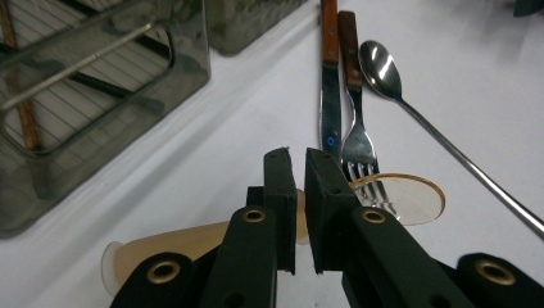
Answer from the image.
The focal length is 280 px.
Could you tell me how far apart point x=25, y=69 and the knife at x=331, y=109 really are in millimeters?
163 mm
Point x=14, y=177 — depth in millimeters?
117 mm
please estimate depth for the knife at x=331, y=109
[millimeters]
196 mm
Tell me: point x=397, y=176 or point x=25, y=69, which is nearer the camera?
point x=25, y=69
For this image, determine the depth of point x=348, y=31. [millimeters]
238 mm
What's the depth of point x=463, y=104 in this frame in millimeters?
223 mm
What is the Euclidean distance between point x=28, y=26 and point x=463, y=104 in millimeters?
347 mm
